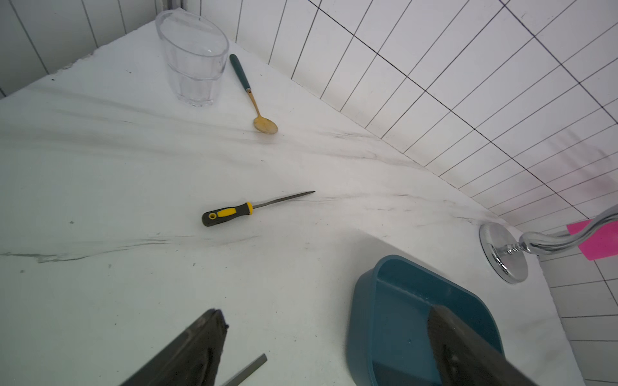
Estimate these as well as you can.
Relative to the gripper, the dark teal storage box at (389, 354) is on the right.
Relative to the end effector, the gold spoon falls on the left.
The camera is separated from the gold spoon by 14.8 in.
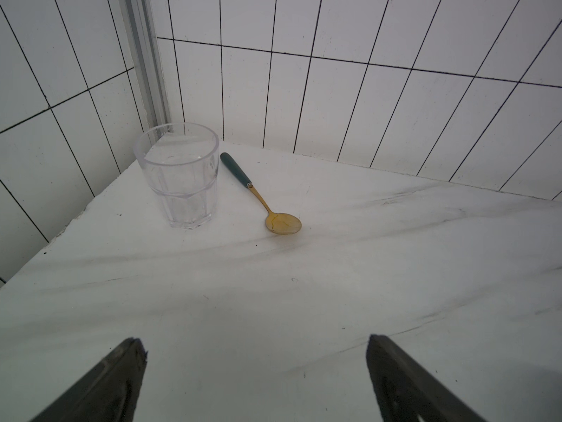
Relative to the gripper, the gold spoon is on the right.
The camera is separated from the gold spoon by 10.9 in.
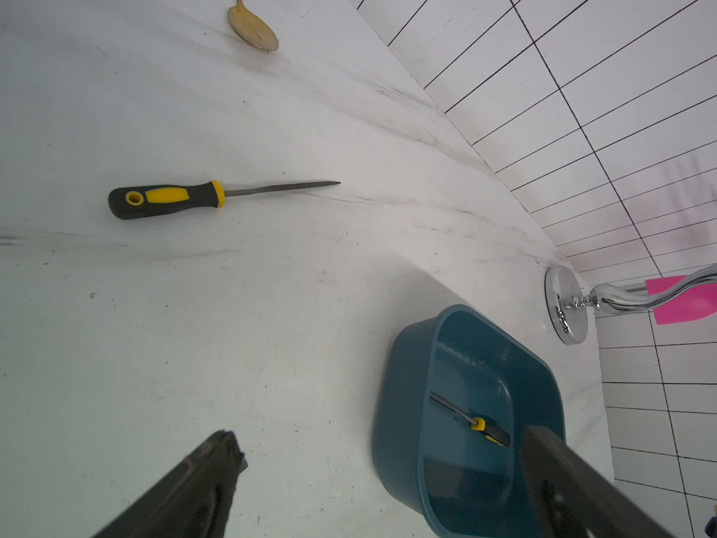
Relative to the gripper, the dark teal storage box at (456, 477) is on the right.
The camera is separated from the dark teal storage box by 12.2 in.
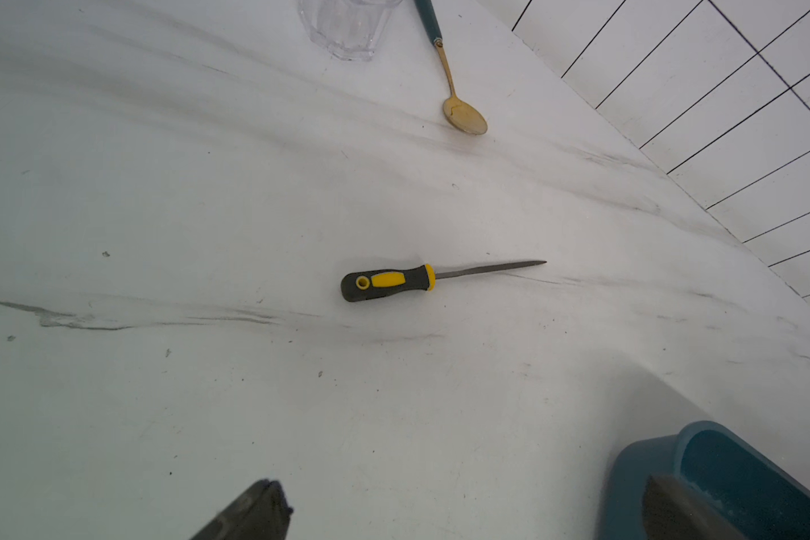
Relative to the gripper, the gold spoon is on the right.
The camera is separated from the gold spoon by 13.1 in.
